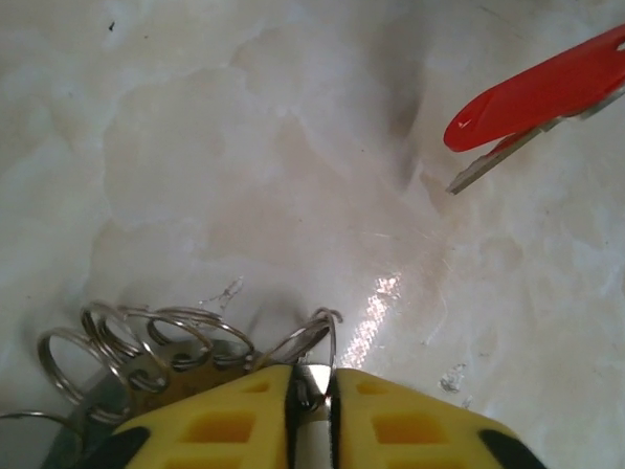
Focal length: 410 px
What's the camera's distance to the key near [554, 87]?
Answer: 86 mm
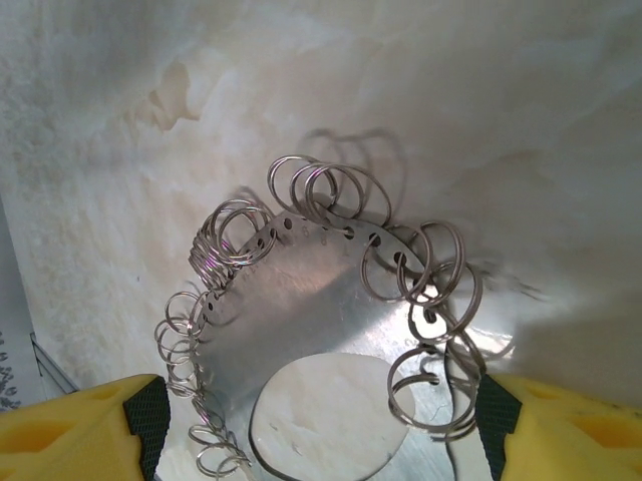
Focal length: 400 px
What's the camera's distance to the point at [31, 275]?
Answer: 509 mm
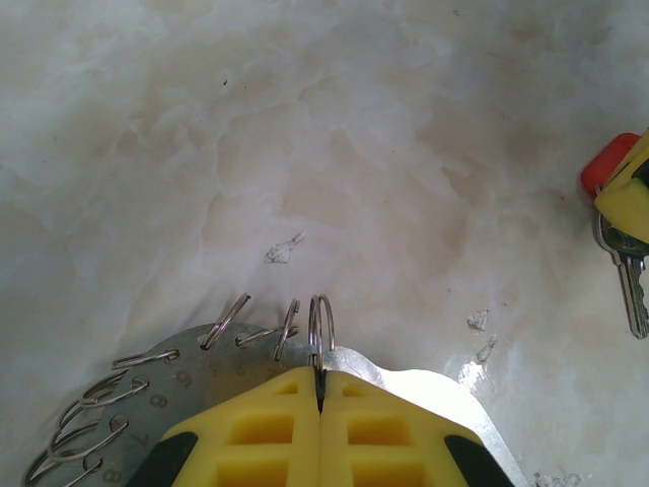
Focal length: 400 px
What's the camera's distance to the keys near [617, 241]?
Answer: 159 mm
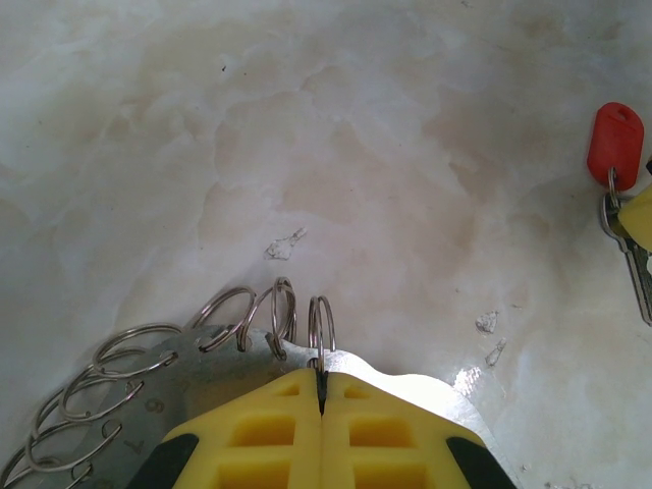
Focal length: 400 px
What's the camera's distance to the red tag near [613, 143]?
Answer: 168 mm
